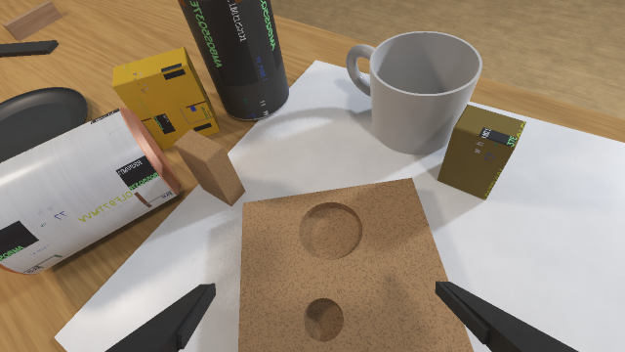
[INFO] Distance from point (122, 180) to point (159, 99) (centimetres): 8.4
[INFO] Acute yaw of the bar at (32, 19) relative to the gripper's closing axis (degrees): 58
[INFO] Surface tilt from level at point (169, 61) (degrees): 0
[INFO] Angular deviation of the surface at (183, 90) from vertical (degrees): 0
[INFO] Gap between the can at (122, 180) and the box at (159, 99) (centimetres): 0.7
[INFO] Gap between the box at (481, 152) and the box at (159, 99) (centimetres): 19.4
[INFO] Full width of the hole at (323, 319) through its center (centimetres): 2.3
